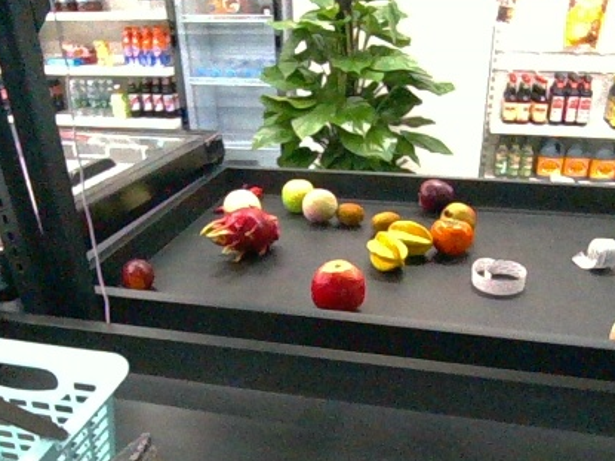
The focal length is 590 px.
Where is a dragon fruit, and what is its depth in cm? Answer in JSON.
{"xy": [243, 231], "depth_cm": 118.2}
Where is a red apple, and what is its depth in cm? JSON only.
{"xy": [338, 286], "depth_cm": 99.4}
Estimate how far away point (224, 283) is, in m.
1.118
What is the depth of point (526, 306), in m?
1.025
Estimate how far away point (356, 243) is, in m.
1.268
